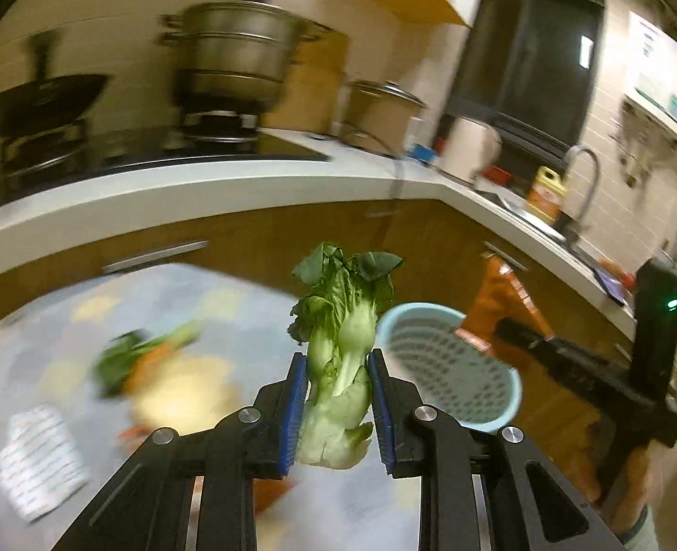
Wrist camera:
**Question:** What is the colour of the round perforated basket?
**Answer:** Light blue

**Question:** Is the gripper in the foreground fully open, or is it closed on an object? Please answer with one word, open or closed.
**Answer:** Closed

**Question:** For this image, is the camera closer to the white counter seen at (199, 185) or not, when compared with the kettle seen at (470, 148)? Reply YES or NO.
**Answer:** YES.

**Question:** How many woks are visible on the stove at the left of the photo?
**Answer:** There is one wok visible on the stove.

